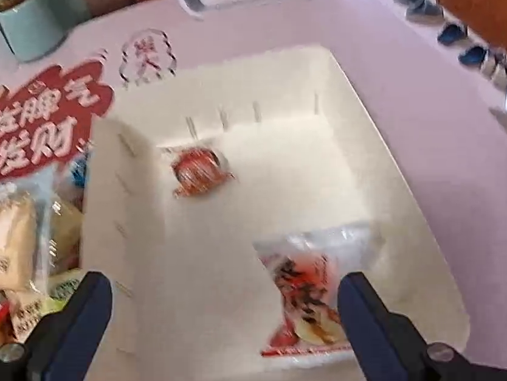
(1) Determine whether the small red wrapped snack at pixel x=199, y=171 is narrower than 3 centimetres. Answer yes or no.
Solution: No
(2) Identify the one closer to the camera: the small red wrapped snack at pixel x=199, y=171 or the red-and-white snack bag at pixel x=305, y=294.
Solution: red-and-white snack bag
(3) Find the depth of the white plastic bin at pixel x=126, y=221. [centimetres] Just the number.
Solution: 34.5
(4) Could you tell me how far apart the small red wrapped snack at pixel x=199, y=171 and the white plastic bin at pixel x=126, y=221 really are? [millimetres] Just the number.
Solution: 86
